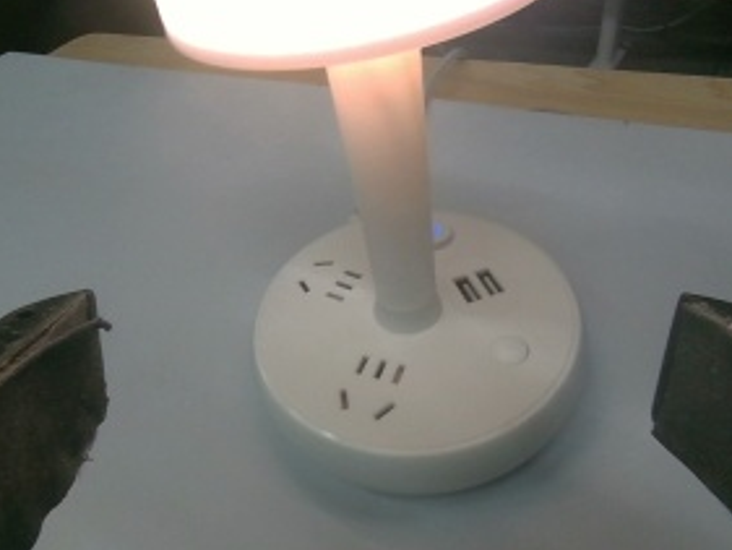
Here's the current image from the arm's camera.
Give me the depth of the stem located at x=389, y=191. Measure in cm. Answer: 15.8 cm.
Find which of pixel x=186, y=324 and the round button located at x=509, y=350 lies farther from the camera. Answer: Pixel x=186, y=324.
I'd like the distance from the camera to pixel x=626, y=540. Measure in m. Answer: 0.168 m.
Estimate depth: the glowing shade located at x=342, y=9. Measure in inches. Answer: 3.8 in.
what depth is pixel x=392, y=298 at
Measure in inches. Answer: 7.4 in.
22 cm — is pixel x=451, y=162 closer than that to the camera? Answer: No.
